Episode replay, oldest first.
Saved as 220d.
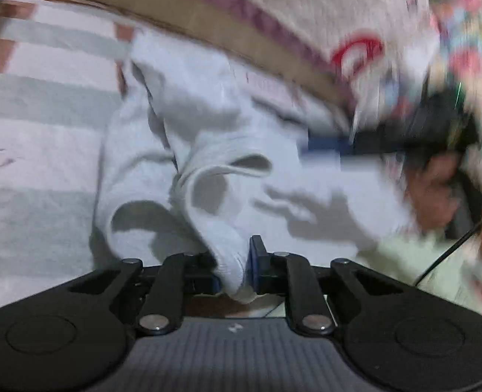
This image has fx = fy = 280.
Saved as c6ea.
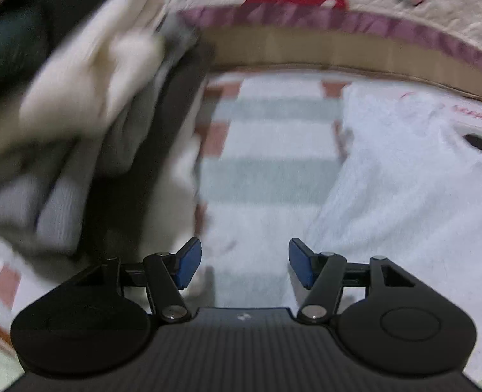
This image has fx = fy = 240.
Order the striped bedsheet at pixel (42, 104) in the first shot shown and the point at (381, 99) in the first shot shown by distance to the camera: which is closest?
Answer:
The striped bedsheet at pixel (42, 104) in the first shot shown.
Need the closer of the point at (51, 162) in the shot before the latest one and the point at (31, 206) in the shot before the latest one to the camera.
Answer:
The point at (31, 206) in the shot before the latest one.
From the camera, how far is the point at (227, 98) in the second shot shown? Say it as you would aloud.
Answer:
Three hundred fifty-two millimetres.
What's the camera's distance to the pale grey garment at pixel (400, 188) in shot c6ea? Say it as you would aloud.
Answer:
Two hundred eleven millimetres.
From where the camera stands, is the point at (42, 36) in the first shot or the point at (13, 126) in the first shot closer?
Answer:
The point at (13, 126) in the first shot.
